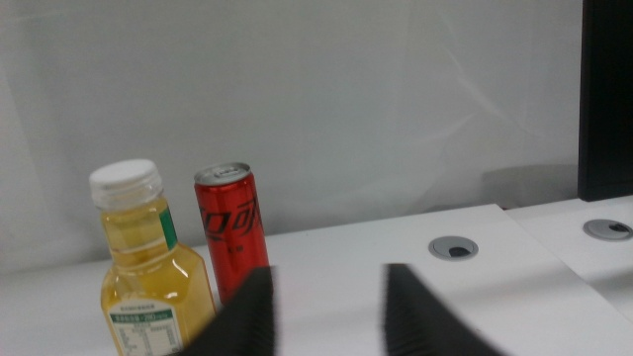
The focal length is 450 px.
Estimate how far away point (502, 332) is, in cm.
39.8
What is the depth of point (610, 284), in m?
0.466
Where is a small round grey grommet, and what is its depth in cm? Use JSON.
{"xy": [449, 247], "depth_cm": 53.9}
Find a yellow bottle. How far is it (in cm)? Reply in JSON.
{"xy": [156, 300], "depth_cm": 27.9}
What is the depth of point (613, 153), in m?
0.423
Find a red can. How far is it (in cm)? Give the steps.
Location: (225, 181)
Endpoints: (206, 237), (261, 224)
Apparent size = √((261 − 206)² + (237 − 224)²) = 57 px
Actual size ≈ 5.4 cm
Depth = focal length × actual size / apparent size = 450 × 5.4 / 57 = 42.6 cm
